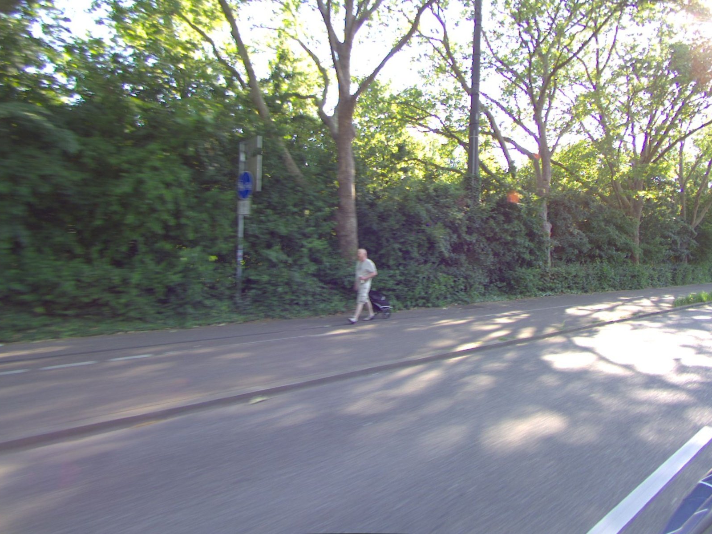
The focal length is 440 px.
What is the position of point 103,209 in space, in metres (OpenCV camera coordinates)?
(-4.50, -0.98, 7.89)

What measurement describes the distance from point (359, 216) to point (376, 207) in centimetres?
55

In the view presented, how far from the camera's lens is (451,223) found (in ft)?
49.1

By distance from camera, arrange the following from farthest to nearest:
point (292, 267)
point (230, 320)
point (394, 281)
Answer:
point (394, 281), point (292, 267), point (230, 320)

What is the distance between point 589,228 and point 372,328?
56.8 feet

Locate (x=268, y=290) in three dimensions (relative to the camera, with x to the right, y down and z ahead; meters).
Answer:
(-1.99, 0.53, 10.11)

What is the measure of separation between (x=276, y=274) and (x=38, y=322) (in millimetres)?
4555

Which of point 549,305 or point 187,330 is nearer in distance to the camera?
point 187,330

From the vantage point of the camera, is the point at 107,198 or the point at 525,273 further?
the point at 525,273

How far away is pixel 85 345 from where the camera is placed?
674 centimetres

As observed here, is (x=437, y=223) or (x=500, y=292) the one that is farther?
(x=500, y=292)

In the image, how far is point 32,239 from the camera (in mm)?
7759

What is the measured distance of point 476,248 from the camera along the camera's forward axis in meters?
15.9

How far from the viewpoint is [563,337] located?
9235 millimetres

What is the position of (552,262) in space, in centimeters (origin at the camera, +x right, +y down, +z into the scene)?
(859, -17, 1920)

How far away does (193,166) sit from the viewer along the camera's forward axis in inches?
375

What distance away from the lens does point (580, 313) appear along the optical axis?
12.3 metres

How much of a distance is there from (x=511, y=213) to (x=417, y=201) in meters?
4.23

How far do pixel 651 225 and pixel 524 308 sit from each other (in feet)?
85.7

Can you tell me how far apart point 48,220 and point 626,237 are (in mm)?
26028

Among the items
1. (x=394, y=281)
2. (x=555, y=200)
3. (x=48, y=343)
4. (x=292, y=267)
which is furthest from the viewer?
(x=555, y=200)

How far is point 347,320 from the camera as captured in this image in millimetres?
9930

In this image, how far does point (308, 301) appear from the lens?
428 inches
